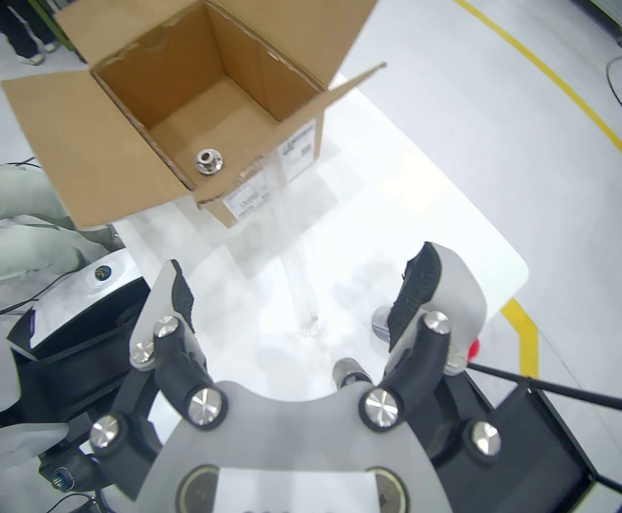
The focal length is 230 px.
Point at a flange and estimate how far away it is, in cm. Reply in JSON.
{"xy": [209, 162], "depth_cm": 45.0}
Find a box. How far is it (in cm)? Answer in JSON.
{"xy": [98, 146], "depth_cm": 27.6}
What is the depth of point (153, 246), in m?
0.451
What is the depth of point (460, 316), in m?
0.076
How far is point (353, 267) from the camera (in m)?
0.432
